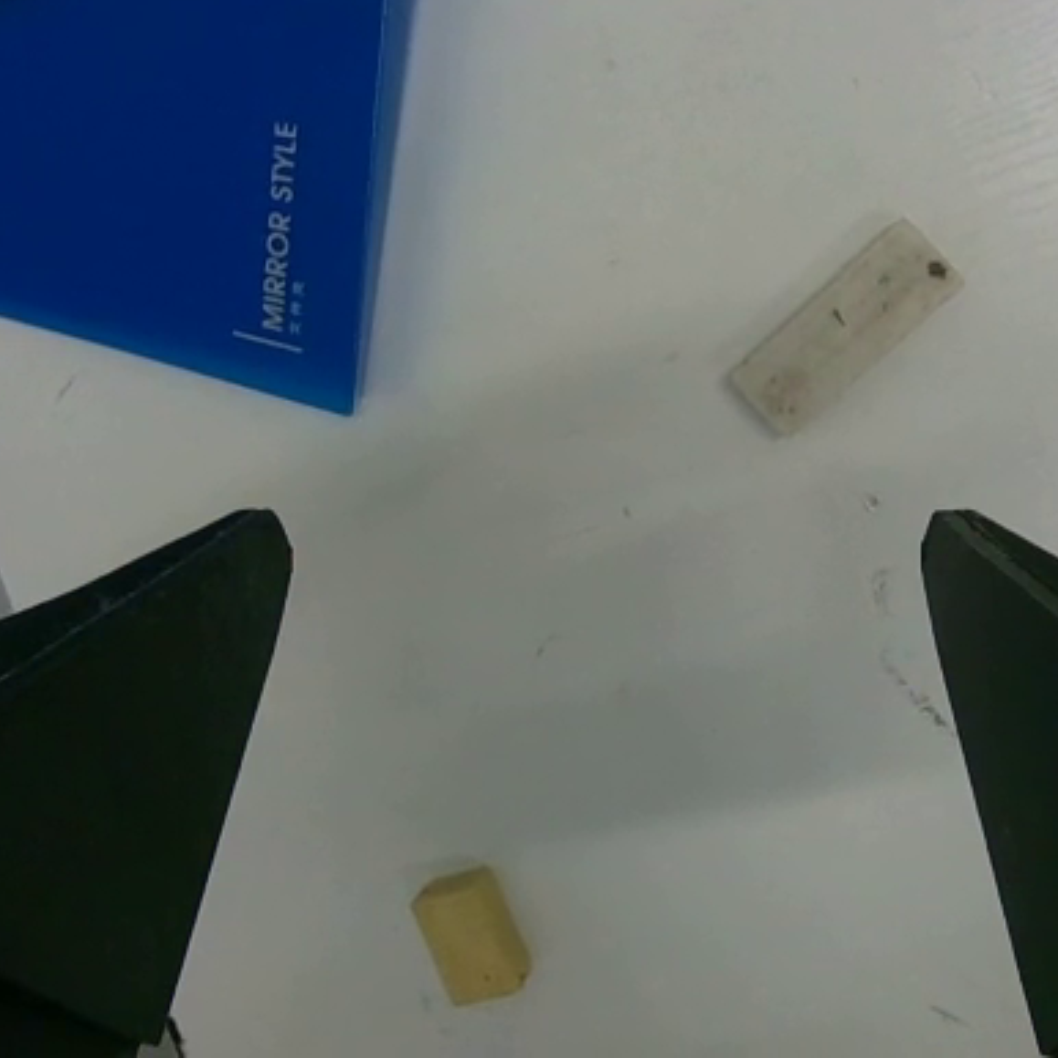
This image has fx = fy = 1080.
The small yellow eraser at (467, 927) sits 29.1 cm from the camera.
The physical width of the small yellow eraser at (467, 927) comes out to 2.4 cm.
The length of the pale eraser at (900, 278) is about 5.3 cm.
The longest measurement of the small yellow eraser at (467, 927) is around 3.5 cm.
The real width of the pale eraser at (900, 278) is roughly 2.0 cm.
